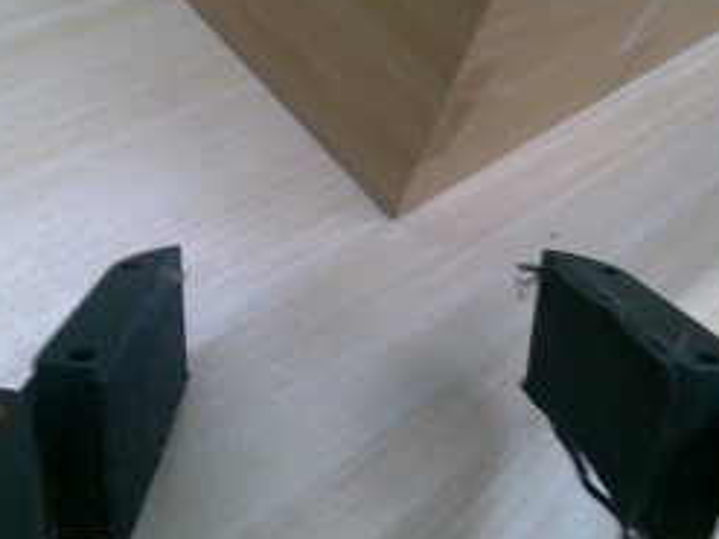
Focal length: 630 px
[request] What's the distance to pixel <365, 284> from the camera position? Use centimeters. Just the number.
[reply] 12.4
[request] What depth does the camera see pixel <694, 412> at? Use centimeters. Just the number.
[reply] 7.0
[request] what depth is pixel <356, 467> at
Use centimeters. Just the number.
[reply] 10.5
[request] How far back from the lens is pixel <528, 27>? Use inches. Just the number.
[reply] 4.1
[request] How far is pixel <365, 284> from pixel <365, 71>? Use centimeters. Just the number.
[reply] 4.0
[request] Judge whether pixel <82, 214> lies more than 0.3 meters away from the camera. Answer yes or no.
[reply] No.
